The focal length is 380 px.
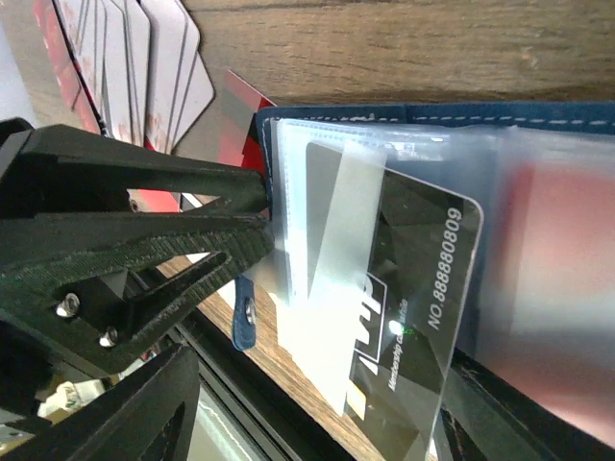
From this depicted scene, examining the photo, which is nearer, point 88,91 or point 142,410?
point 142,410

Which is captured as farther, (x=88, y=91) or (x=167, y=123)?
(x=88, y=91)

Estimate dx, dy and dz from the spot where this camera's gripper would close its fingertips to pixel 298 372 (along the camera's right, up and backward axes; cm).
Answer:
(-0.5, -3.4, -8.5)

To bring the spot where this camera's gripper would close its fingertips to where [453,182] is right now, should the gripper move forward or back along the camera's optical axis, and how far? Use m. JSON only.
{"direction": "back", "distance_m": 0.021}

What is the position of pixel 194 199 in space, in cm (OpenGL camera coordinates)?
(-5.9, 1.7, -19.9)

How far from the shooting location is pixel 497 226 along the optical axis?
7.5cm

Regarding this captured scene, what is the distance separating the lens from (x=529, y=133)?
0.07m

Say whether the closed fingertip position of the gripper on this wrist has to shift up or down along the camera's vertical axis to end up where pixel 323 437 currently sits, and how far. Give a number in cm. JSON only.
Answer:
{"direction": "down", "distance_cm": 8.2}

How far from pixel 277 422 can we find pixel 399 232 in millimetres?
192

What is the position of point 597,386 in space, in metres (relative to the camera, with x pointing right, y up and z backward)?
(0.058, -0.031, -0.074)

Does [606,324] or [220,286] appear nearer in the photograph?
[606,324]

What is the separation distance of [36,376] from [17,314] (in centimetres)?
3.5

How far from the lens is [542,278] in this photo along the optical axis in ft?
0.24

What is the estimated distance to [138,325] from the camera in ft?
0.43

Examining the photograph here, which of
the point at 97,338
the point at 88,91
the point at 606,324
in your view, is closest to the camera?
the point at 606,324

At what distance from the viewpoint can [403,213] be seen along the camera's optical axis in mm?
80

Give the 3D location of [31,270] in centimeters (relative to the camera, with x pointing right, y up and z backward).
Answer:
(-7.0, -1.0, -9.4)

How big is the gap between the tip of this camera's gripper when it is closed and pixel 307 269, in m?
0.03

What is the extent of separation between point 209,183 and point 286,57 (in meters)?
0.05

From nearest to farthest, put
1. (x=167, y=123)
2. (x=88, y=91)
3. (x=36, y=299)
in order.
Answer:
(x=36, y=299), (x=167, y=123), (x=88, y=91)

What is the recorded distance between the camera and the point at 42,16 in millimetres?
300

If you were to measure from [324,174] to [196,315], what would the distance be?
0.762ft

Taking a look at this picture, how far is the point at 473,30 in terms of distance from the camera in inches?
2.85

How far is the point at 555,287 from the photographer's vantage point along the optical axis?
7.3 centimetres

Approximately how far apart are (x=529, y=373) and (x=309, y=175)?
7.1cm

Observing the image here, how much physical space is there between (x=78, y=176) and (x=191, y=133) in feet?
0.21

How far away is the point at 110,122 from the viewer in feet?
0.82
